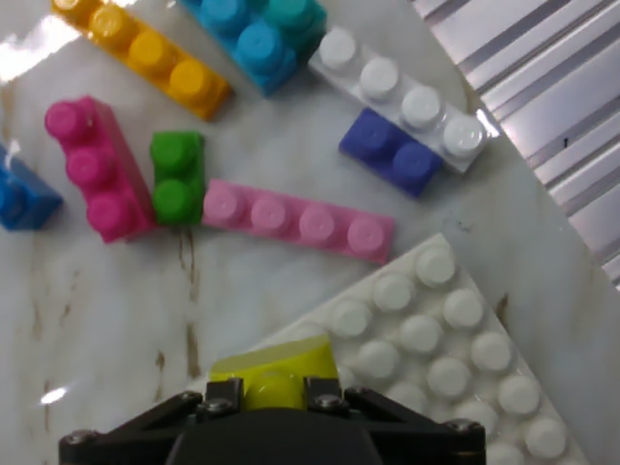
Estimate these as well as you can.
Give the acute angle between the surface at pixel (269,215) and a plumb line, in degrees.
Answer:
81
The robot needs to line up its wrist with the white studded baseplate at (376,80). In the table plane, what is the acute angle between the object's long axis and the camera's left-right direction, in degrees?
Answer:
35
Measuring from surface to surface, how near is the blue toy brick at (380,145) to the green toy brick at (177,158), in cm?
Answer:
9
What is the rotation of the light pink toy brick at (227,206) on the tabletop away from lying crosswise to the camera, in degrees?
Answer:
12
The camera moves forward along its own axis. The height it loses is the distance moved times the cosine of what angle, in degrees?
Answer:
2
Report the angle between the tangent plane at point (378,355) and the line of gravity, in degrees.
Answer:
78
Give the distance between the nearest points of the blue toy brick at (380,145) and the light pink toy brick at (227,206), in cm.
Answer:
2
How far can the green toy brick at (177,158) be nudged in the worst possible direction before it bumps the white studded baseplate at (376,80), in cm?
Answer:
8
